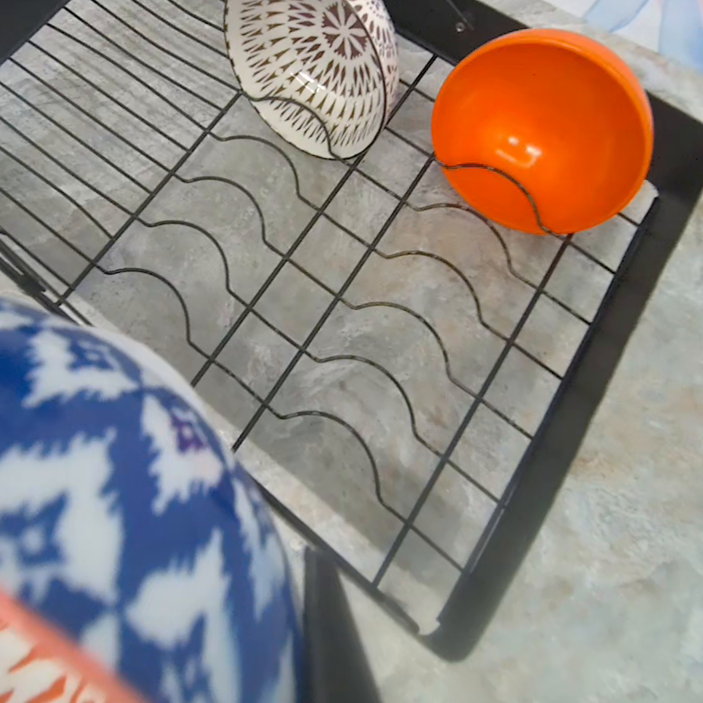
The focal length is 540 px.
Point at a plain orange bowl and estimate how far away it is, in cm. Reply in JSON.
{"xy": [543, 129], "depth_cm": 29.9}
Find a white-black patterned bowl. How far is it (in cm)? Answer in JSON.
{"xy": [315, 53], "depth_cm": 34.4}
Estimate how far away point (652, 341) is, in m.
0.32
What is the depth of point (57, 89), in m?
0.38
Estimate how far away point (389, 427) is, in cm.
30.1
